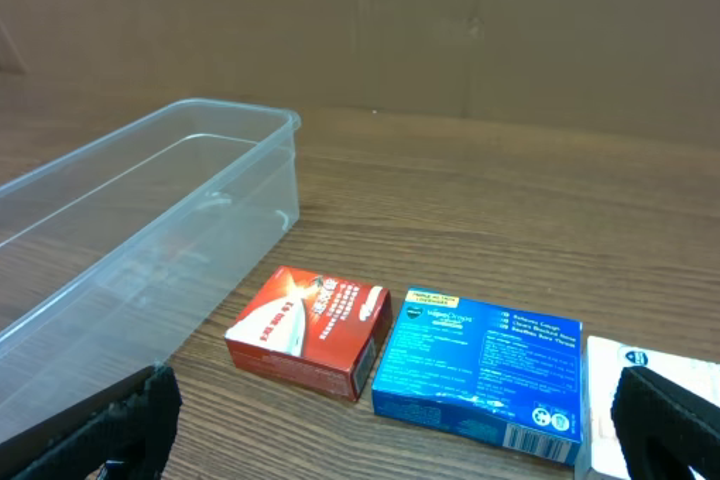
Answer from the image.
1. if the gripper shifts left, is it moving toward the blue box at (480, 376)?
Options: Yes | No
No
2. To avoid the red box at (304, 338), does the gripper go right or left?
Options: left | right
right
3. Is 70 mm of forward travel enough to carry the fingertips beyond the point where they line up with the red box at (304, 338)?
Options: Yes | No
No
